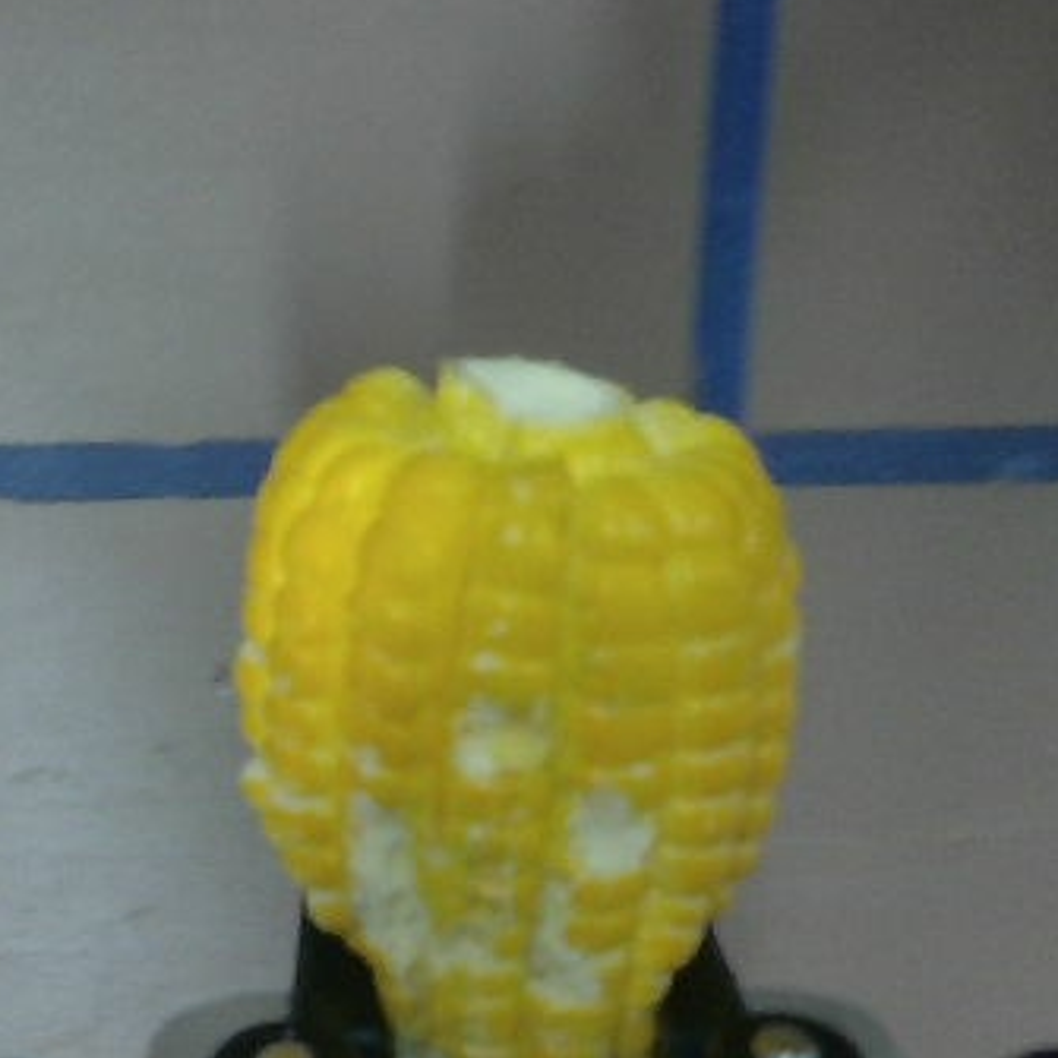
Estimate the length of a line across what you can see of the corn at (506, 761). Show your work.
True size ≈ 5.1 cm
Edges: (254, 761), (784, 761)
Apparent size = 784 - 254 = 530 px
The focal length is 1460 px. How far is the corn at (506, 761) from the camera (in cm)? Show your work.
Distance = focal length × true size / apparent size = 1460 × 5.1 / 530 = 14.0 cm
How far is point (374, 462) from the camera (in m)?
0.140
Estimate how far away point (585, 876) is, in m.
0.140
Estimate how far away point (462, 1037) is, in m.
0.145
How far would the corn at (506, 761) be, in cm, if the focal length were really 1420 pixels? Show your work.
Distance = focal length × true size / apparent size = 1420 × 5.1 / 530 = 13.7 cm
